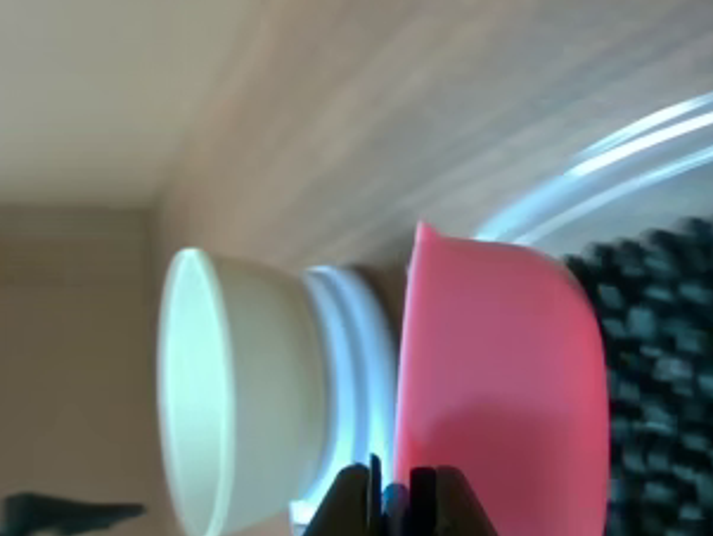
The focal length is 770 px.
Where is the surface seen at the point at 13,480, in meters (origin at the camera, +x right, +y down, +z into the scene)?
(-0.463, 0.286, 1.086)

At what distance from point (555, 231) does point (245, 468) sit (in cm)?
23.6

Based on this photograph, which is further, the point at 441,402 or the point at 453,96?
the point at 453,96

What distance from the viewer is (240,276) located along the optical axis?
1.393 feet

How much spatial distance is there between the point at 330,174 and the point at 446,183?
15.6 cm

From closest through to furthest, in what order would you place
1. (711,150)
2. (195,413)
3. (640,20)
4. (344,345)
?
(711,150)
(640,20)
(344,345)
(195,413)

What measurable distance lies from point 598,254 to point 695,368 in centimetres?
4.2

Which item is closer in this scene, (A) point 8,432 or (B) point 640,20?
(B) point 640,20

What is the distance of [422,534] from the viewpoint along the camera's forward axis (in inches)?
3.29

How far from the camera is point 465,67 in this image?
36.5 cm

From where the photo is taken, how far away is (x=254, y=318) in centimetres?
40.6

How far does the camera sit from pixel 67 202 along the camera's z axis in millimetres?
1147

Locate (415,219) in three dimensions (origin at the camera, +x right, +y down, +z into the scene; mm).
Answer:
(33, -27, 415)

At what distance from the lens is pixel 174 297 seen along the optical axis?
20.16 inches

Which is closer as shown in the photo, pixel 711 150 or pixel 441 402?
pixel 441 402

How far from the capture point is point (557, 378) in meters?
0.113

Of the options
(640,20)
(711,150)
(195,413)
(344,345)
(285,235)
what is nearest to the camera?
(711,150)

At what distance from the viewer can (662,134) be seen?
0.166 m

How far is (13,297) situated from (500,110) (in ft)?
3.171

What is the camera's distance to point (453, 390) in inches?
4.29

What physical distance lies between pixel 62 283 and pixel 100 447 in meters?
0.243

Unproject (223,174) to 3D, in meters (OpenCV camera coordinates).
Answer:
(-0.134, -0.096, 0.792)

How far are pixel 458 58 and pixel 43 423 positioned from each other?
94.3 centimetres
